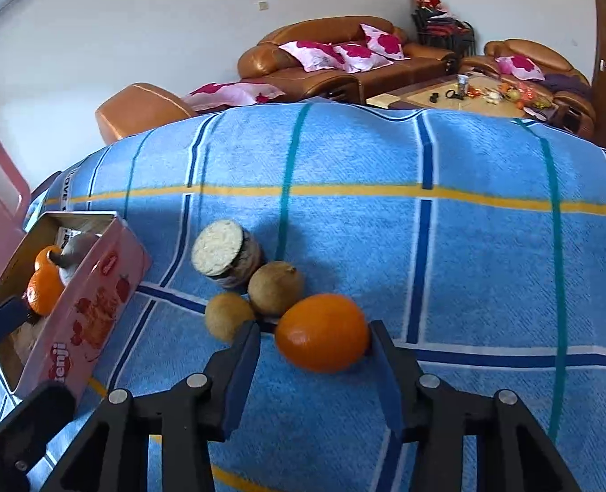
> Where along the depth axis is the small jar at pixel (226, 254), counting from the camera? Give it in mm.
About 134 millimetres.
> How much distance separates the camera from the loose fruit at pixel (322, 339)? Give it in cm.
10.2 centimetres.
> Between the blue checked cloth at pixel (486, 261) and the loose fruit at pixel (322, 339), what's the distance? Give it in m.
Estimated: 0.087 metres.
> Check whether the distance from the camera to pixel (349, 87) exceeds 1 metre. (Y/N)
Y
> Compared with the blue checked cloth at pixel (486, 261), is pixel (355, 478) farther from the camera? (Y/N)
N
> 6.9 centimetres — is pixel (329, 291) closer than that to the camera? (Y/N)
N
